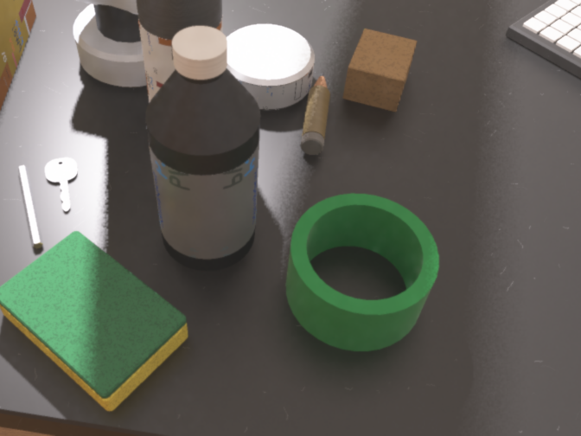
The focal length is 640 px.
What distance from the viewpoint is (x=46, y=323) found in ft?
1.288

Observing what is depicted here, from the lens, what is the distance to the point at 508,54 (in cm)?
64.0

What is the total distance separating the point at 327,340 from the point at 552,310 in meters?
0.164

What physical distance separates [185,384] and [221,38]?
21.2cm

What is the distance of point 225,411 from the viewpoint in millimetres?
393

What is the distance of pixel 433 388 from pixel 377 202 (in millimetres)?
127

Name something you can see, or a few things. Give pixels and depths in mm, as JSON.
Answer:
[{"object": "bottle", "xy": [204, 154], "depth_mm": 363}, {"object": "sponge", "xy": [92, 317], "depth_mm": 397}, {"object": "can", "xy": [271, 64], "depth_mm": 550}]

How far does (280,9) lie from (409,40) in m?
0.152

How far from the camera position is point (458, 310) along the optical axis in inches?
17.75

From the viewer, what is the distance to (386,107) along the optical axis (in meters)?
0.574

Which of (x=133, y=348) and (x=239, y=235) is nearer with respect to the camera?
(x=133, y=348)

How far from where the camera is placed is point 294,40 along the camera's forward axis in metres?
0.573

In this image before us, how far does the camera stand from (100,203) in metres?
0.487

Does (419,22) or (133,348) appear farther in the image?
(419,22)

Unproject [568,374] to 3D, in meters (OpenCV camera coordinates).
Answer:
(0.182, 0.102, 0.426)

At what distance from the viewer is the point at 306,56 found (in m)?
0.560

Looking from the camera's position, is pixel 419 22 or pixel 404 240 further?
pixel 419 22

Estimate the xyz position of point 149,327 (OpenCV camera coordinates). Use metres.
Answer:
(-0.088, 0.068, 0.396)
